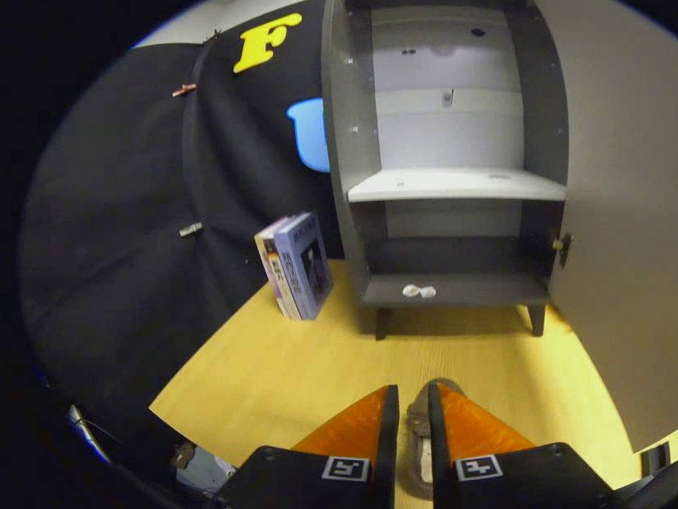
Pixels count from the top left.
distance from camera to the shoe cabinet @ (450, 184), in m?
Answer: About 0.374 m.
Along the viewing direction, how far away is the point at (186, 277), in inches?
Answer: Close to 38.9 in.
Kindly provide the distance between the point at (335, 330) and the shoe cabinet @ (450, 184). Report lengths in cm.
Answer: Around 41.4 cm.
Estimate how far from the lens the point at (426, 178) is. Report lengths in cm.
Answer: I'd estimate 44.4 cm.
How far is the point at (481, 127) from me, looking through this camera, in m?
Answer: It's roughly 0.500 m from the lens.
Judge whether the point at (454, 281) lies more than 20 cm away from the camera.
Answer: Yes
